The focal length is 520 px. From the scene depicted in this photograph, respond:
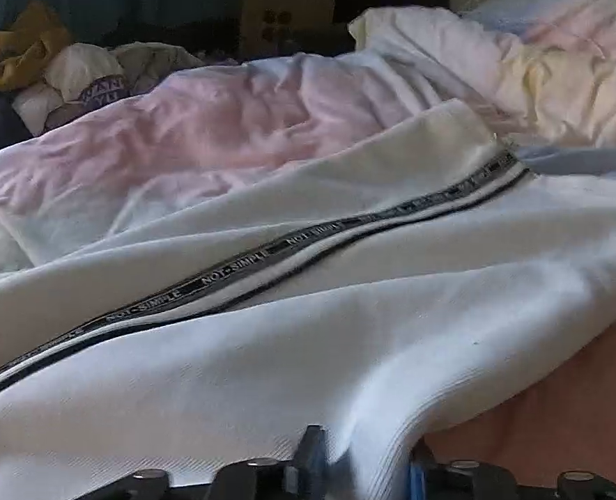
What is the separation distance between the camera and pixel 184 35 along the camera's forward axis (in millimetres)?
1548

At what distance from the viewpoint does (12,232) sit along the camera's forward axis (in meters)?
0.381

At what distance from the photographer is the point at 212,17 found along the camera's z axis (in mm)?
1710

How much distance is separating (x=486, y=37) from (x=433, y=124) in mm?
369

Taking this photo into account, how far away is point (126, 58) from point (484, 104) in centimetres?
81.8

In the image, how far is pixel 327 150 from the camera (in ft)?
1.622

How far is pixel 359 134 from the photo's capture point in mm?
519

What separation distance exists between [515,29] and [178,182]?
691mm

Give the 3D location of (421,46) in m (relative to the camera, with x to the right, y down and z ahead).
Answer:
(0.172, -0.331, 0.783)

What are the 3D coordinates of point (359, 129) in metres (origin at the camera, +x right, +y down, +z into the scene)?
(0.051, -0.124, 0.526)

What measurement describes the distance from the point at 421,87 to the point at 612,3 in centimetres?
41.7

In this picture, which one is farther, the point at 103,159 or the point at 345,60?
the point at 345,60

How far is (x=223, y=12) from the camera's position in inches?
68.07

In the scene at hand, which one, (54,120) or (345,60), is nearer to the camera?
(345,60)

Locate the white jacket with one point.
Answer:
(233,278)

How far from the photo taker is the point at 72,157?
0.472 meters

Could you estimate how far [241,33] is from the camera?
162.4 cm
